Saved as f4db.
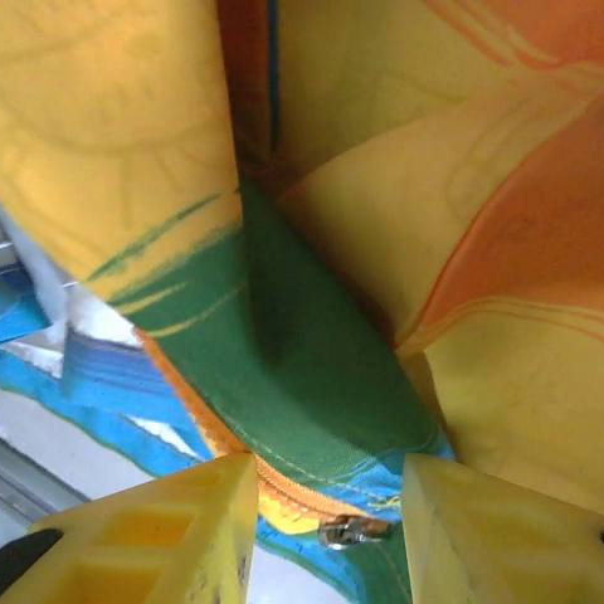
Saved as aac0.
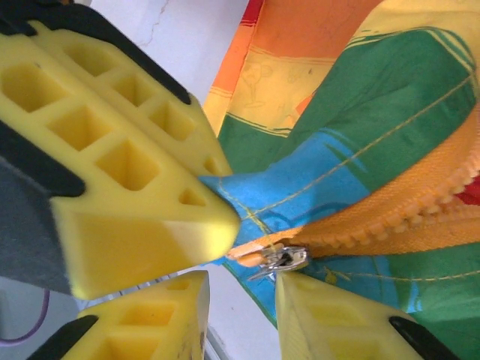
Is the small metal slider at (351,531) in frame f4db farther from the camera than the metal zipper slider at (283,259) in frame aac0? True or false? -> True.
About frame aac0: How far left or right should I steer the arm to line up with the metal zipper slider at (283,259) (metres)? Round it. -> Right 0.01 meters.
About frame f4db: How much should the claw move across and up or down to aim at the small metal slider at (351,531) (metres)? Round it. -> Right 0.01 meters, down 0.04 meters.
